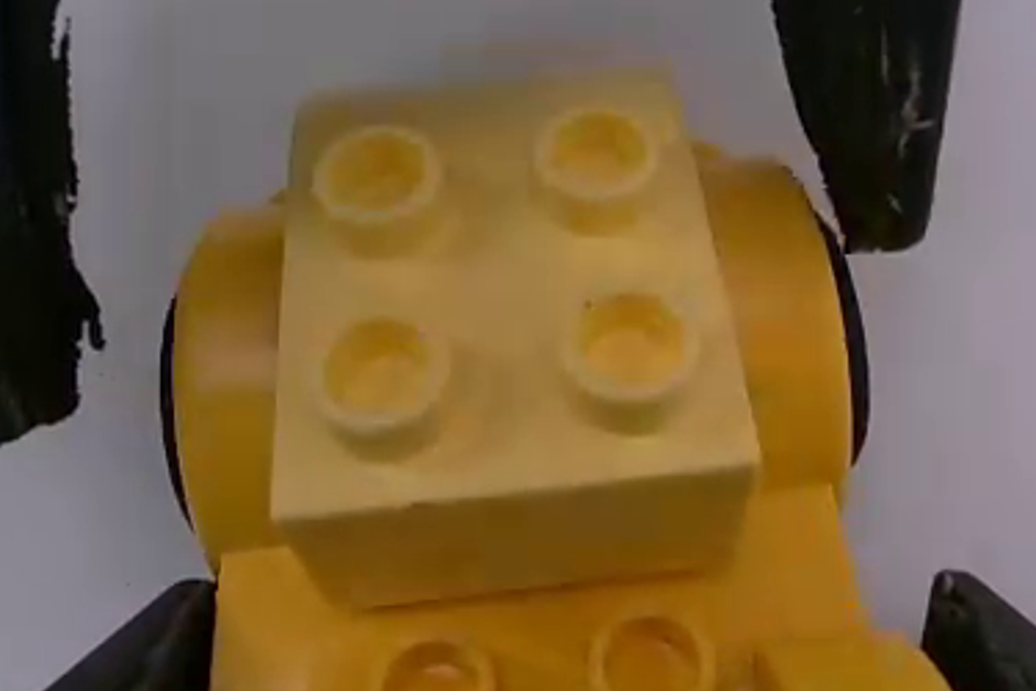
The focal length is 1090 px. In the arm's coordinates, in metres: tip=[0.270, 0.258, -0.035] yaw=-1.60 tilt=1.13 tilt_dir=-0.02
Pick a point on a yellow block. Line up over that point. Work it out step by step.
Yellow block: pixel (512, 404)
Spot straight below the gripper: (583, 642)
Error right in the image ~ -0.004 m
Error up in the image ~ 0.007 m
Image right, in the arm's axes = (cos(yaw), sin(yaw)) = (cos(-1.60), sin(-1.60)) = (-0.029, -1.000)
Image up, in the arm's axes = (-sin(yaw), cos(yaw)) = (1.000, -0.029)
Move = error right * image right + error up * image up = -0.004 * (-0.029, -1.000) + 0.007 * (1.000, -0.029) = (0.007, 0.004) m
New position = tip + move = (0.270, 0.258) + (0.007, 0.004) = (0.277, 0.262) m
Length of the move = sqrt(0.007**2 + 0.004**2) = 0.008 m
Lined up before moving (within 0.02 m)? 0.008 < 0.02, so yes
